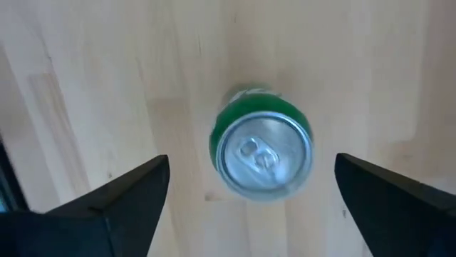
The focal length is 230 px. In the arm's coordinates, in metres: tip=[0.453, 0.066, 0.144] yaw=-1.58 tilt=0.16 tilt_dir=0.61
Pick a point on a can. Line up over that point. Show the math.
Can: pixel (263, 154)
Spot straight below the gripper: (251, 153)
Offset right in the picture ≈ 0.006 m
Offset up in the picture ≈ -0.001 m
Picture right, in the arm's axes = (cos(yaw), sin(yaw)) = (cos(-1.58), sin(-1.58)) = (-0.009, -1.000)
Picture up, in the arm's axes = (-sin(yaw), cos(yaw)) = (1.000, -0.009)
Move = offset right · picture right + offset up · picture up = 0.006 · (-0.009, -1.000) + (-0.001) · (1.000, -0.009) = (-0.001, -0.006) m
Target = tip + move = (0.453, 0.066) + (-0.001, -0.006) = (0.452, 0.060) m
Length of the move = √((-0.001)² + (-0.006)²) = 0.006 m
Lined up before the move (within 0.02 m)? 0.006 < 0.02, so yes
